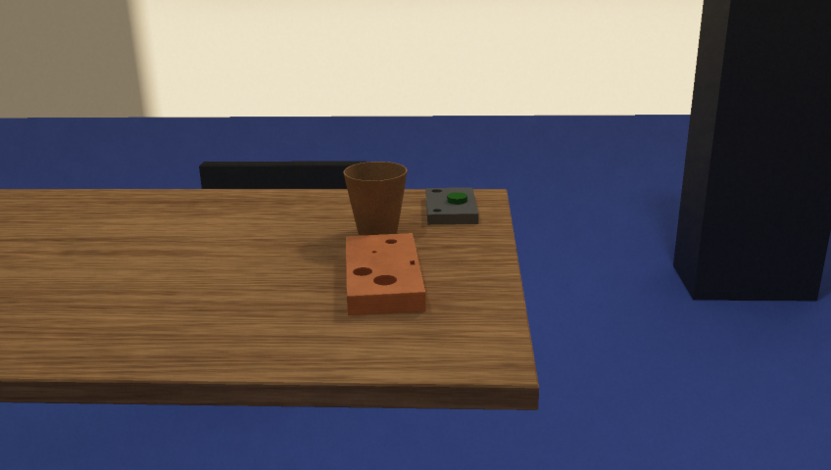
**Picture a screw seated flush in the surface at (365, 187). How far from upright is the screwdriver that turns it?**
81 degrees

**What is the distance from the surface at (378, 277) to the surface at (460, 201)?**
0.30 m

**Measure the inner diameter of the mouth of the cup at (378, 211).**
0.09 m

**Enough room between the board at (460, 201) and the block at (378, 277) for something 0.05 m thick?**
yep

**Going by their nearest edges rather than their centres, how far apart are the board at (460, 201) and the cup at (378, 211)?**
0.05 m

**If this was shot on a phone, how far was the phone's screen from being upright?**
22 degrees

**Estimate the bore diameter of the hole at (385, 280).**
0.03 m

